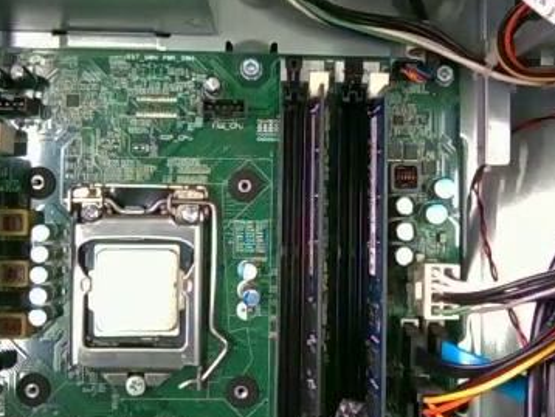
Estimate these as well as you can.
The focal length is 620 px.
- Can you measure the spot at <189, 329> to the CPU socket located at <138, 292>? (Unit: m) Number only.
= 0.022
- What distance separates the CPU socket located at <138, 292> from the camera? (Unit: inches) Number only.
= 8.6
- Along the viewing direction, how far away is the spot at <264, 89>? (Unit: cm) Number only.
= 22.7
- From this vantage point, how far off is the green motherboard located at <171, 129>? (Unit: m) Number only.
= 0.227
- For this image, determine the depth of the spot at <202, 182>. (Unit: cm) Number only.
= 22.6
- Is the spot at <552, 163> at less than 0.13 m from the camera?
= No
